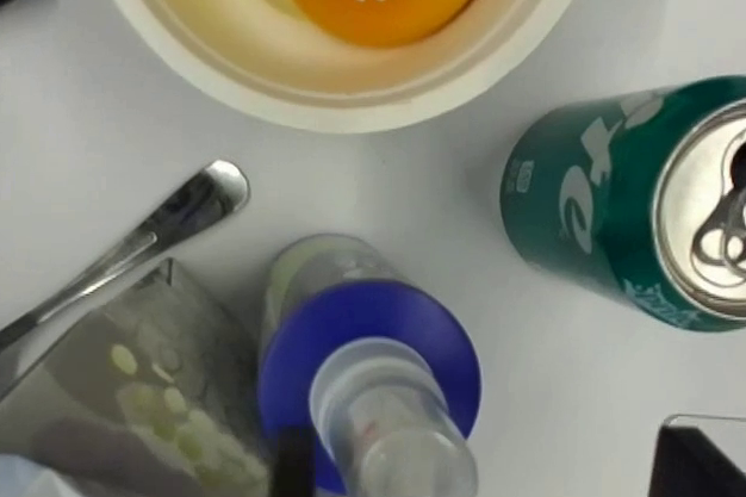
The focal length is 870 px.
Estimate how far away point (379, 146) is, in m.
0.323
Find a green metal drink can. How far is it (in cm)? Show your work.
Location: (683, 191)
Endpoints: (663, 90), (708, 330)
Apparent size = √((708 − 663)² + (330 − 90)²) = 244 px
True size ≈ 6.3 cm
Distance from the camera = focal length × true size ÷ apparent size = 870 × 6.3 ÷ 244 = 22.5 cm
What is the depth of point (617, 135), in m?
0.235
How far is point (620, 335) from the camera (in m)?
0.348
